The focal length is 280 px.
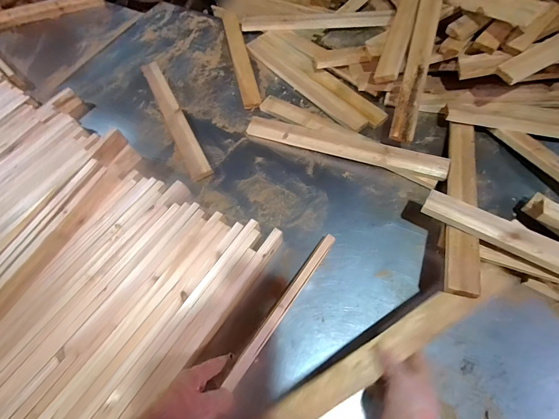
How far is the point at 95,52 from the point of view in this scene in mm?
1002

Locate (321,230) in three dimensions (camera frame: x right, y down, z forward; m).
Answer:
(0.094, 0.047, 0.645)

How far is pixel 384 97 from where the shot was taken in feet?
2.639

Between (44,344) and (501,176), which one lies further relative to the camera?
(501,176)

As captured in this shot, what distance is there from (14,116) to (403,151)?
1.086 meters

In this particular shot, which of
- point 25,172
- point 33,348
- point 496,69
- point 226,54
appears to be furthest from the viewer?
point 226,54

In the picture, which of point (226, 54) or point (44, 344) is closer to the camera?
point (44, 344)

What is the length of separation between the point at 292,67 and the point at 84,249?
2.461 feet

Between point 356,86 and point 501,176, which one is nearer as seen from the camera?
point 501,176

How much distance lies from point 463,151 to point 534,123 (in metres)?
0.245

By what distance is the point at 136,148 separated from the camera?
787 mm

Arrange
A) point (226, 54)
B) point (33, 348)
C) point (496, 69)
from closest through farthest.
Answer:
point (33, 348)
point (496, 69)
point (226, 54)

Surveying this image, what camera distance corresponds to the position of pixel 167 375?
496mm

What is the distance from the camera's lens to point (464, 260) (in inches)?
19.74

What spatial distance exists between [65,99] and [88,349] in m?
0.747

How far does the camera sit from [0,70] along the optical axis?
3.054 ft

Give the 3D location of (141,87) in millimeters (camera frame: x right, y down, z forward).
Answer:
(-436, -386, 904)

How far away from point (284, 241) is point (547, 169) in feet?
2.057

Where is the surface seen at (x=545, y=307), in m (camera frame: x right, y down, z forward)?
(0.512, 0.188, 0.547)

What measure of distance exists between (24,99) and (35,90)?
177 millimetres

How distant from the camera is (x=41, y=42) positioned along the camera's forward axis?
41.76 inches

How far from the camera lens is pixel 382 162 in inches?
27.05

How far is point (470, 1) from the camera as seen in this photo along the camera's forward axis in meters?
0.699
